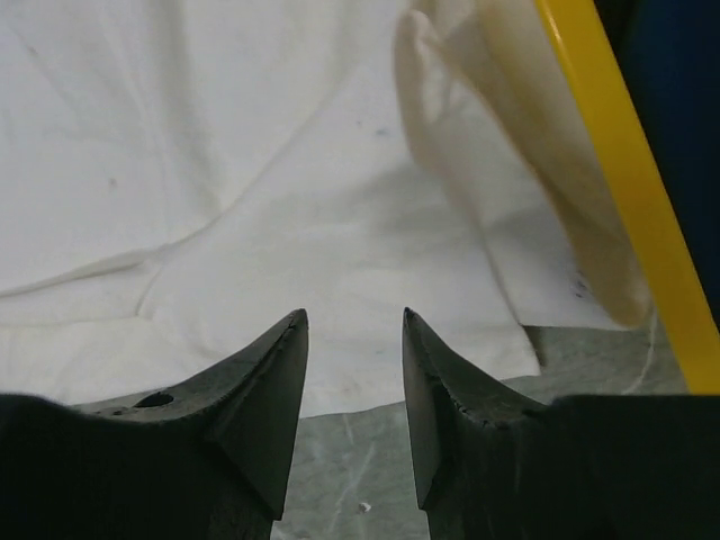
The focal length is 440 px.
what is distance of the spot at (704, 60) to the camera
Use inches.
4.5 inches.

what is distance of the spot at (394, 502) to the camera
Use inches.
10.8 inches.

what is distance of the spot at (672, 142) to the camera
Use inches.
4.8 inches.

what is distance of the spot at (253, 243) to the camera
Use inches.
9.6 inches.

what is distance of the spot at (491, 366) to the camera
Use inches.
8.6 inches.

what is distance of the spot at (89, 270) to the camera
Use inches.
11.7 inches.

